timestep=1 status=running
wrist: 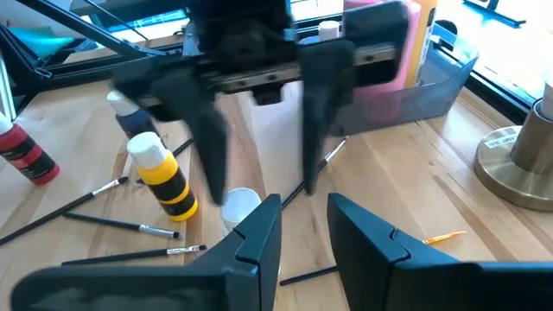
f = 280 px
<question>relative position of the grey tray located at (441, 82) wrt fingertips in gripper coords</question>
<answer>173mm right / 22mm up / 238mm forward</answer>
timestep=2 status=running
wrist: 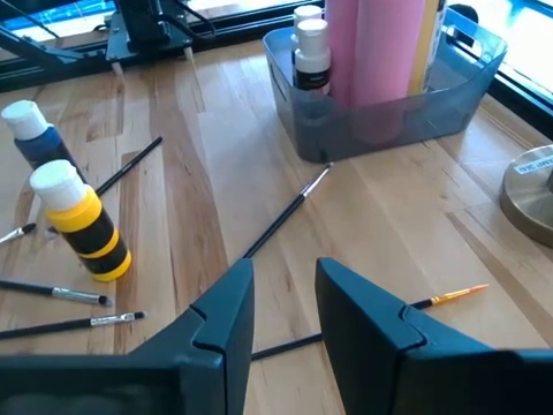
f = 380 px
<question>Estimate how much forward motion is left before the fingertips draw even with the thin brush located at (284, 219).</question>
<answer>195mm</answer>
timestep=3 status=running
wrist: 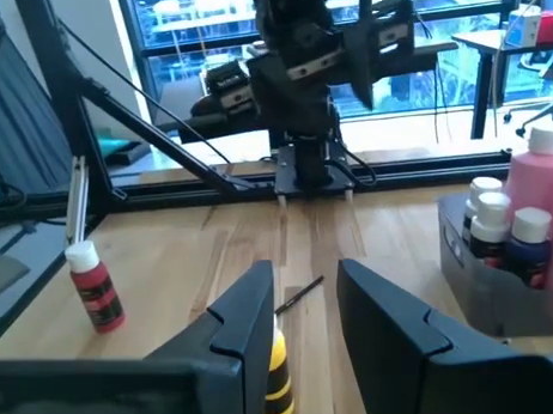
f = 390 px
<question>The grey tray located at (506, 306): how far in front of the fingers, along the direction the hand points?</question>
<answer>180mm</answer>
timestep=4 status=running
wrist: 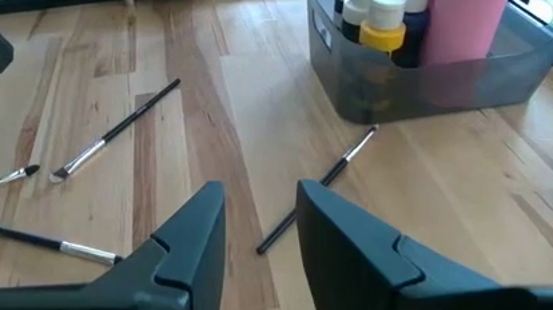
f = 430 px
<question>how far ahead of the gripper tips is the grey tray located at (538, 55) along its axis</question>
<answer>237mm</answer>
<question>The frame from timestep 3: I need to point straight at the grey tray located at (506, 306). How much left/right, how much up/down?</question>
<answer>185mm right / 136mm down</answer>
